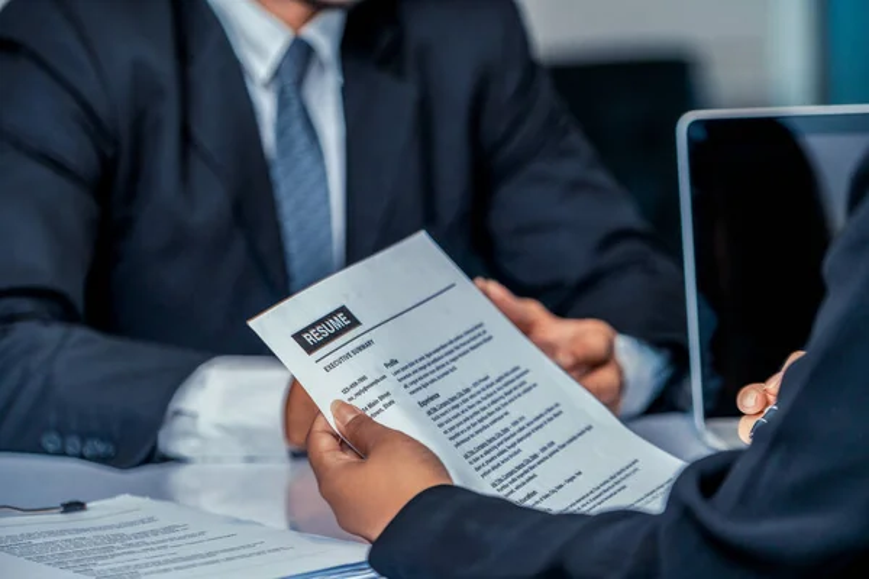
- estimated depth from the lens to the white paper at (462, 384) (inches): 45.1
